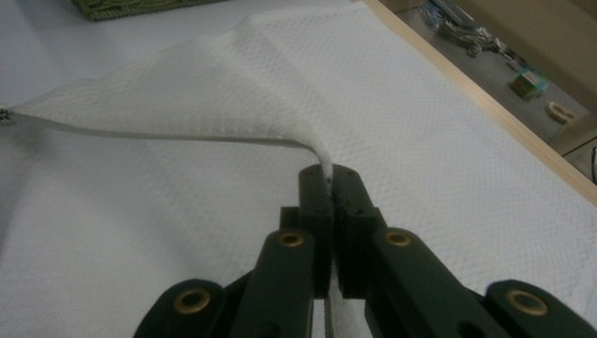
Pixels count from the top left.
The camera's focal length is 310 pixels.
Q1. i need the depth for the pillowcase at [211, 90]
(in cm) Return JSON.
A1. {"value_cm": 24.4}

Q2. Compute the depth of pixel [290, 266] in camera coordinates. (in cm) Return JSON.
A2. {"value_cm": 6.3}

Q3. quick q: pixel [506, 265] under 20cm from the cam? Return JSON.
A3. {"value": false}

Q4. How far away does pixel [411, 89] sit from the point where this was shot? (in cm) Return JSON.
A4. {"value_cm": 32.3}

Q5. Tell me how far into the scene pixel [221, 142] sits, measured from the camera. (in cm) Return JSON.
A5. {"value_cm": 22.5}

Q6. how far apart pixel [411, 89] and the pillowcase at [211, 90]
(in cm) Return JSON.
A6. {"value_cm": 20.7}

